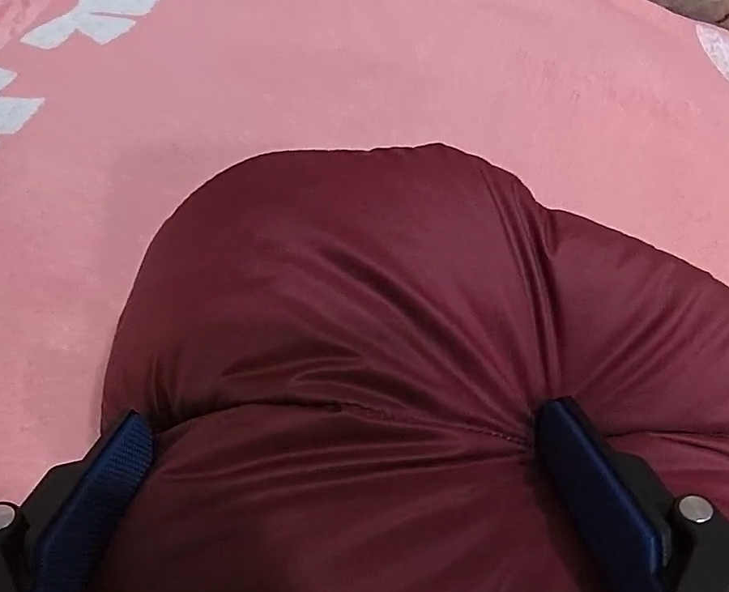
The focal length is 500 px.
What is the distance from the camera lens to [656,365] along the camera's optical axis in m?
0.110

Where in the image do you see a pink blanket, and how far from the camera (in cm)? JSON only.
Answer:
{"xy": [341, 64], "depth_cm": 28.9}

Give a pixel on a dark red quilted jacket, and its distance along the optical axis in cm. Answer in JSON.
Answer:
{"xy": [382, 268], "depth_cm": 10.2}

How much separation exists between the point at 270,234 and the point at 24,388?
12.6 cm

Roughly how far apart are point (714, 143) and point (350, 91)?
0.270 m

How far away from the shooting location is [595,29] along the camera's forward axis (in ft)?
1.081

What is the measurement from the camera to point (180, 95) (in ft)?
0.852

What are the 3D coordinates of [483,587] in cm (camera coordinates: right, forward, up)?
(2.2, 7.8, -5.4)

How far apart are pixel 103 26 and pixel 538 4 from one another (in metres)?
0.340

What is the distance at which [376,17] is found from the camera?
1.020ft

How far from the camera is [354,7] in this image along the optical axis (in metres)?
0.315

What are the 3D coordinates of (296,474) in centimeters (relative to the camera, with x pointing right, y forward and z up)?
(-1.2, 8.9, -3.3)

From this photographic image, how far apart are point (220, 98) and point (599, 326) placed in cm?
23.7

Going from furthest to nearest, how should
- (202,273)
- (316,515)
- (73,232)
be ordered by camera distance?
(73,232), (202,273), (316,515)

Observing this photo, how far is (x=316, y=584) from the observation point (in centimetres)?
7.7

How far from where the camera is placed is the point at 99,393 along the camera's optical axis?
15.8 centimetres

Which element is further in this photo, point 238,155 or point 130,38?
point 130,38

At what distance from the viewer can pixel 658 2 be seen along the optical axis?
408 mm

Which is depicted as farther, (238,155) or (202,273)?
(238,155)
